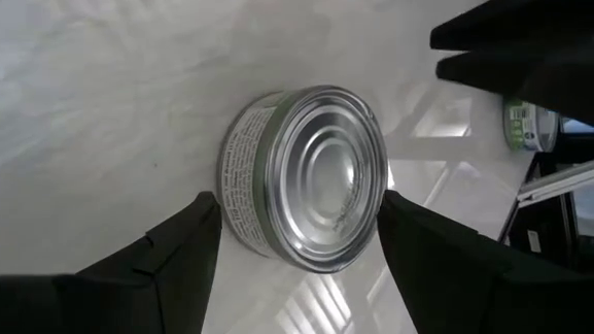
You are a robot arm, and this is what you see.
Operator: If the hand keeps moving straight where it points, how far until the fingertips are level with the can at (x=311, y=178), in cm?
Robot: 2.6 centimeters
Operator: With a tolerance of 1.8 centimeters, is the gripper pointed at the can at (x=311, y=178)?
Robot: yes
